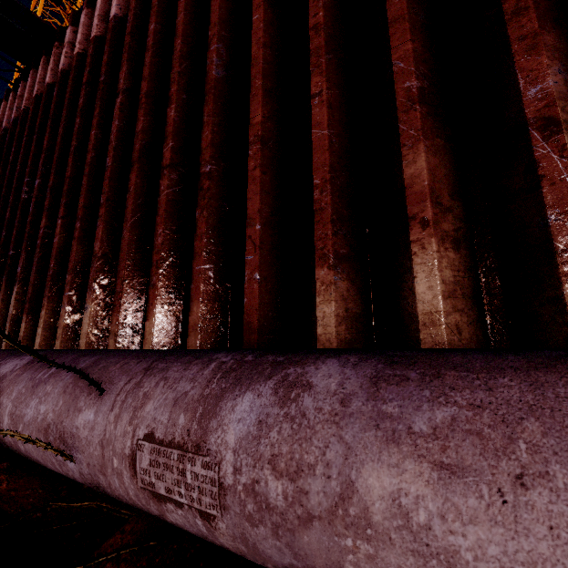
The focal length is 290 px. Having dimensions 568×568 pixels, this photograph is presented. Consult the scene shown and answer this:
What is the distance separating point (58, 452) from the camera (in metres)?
1.22

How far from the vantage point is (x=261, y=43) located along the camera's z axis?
222 centimetres

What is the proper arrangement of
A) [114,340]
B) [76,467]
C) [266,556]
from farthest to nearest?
[114,340] > [76,467] > [266,556]

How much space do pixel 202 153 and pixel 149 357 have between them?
1698 mm

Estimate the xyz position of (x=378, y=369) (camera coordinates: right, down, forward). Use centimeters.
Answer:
(26, 24, 81)

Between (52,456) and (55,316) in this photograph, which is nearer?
(52,456)

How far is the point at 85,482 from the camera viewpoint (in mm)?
1310

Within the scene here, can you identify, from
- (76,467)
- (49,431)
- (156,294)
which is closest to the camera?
(76,467)

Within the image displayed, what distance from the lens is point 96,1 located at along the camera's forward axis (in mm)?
4704

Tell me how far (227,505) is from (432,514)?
537 millimetres

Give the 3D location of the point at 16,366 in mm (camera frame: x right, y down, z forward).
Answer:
(-1748, 537, 1938)

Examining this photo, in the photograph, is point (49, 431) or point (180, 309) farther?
point (180, 309)

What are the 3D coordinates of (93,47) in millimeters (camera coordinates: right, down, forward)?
(-2704, -3359, 4155)

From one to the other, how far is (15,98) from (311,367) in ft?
28.9

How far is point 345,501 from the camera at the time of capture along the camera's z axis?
0.65m

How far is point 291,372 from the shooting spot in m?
0.93

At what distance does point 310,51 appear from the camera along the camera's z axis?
194 cm

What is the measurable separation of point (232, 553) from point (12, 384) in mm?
1635

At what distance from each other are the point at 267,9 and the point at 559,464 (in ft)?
10.2

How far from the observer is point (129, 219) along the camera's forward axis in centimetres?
275

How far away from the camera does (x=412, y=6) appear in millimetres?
1626

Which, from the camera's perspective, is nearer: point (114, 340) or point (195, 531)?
point (195, 531)

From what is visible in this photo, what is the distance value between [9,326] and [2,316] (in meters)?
0.49
